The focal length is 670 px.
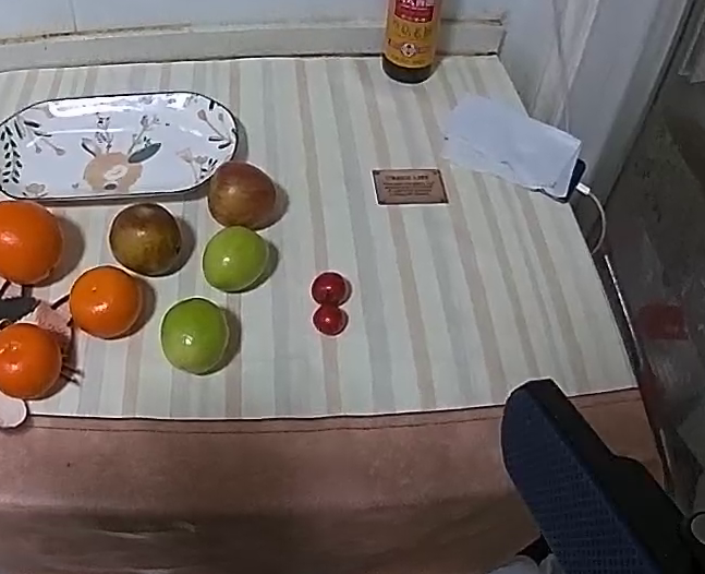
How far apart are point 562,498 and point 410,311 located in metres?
0.500

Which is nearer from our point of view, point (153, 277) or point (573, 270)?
point (153, 277)

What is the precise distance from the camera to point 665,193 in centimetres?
72.2

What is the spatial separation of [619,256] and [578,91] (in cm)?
22.5

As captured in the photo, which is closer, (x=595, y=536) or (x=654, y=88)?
(x=595, y=536)

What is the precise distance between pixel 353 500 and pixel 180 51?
1.854 feet

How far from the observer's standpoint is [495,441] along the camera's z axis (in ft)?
1.758

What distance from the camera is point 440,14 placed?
0.793 metres

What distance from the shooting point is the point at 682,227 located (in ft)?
2.280

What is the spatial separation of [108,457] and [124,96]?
1.335 feet

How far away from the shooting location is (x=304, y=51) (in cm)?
79.7

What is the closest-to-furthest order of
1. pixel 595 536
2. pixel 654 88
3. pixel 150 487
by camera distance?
pixel 595 536 < pixel 150 487 < pixel 654 88

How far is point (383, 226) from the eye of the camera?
65.4 centimetres

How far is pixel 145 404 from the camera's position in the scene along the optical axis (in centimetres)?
52.2

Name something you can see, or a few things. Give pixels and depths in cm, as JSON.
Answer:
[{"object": "small card", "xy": [410, 184], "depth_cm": 69.0}, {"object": "empty oval patterned plate", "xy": [21, 150], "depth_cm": 65.5}, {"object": "largest", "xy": [17, 239], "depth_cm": 53.2}, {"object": "folded cloth", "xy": [511, 139], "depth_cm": 71.6}]

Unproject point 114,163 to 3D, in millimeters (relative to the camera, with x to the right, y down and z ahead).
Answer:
(-245, -126, 658)

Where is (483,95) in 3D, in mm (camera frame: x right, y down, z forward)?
(165, -226, 788)

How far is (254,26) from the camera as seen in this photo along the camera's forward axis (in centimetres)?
76.3
